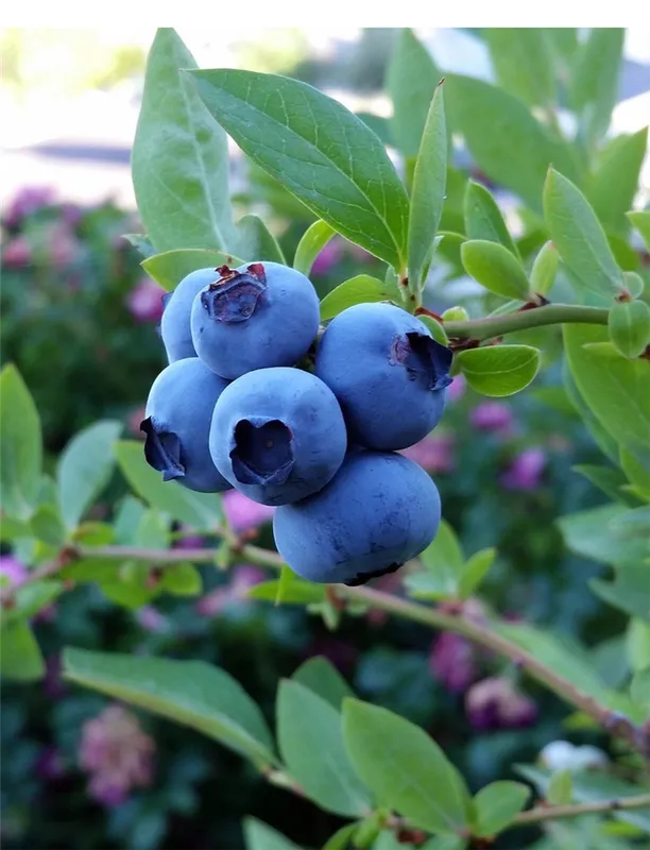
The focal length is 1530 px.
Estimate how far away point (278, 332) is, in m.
0.14
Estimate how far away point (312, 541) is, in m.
0.15
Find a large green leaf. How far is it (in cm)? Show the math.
Pixel: (178, 157)
Endpoints: (161, 30), (193, 247)
Span in the image = sqrt((193 - 161)**2 + (247 - 30)**2) = 219 px
True span ~ 2.5 cm
Depth = focal length * true span / span in the image = 1530 * 2.5 / 219 = 17.5 cm
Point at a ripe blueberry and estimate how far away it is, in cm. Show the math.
Pixel: (360, 520)
Endpoints: (284, 558), (434, 486)
Span in the image = sqrt((434 - 284)**2 + (558 - 486)**2) = 166 px
True span ~ 1.6 cm
Depth = focal length * true span / span in the image = 1530 * 1.6 / 166 = 14.7 cm
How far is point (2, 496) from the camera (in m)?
0.24
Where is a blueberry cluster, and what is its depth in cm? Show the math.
Pixel: (301, 415)
Endpoints: (176, 288), (428, 543)
Span in the image = sqrt((428 - 176)**2 + (543 - 288)**2) = 359 px
True span ~ 3.4 cm
Depth = focal length * true span / span in the image = 1530 * 3.4 / 359 = 14.5 cm
